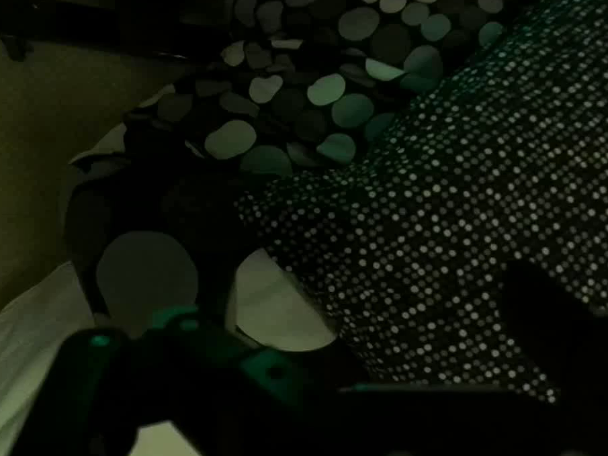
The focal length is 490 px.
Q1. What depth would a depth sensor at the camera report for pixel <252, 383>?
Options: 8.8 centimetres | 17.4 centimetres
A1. 8.8 centimetres

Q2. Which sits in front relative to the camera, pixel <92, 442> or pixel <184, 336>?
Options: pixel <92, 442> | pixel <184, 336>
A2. pixel <92, 442>

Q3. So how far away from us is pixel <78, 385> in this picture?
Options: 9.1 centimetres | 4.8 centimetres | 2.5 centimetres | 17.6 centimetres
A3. 9.1 centimetres

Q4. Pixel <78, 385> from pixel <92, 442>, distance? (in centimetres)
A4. 1.6 centimetres

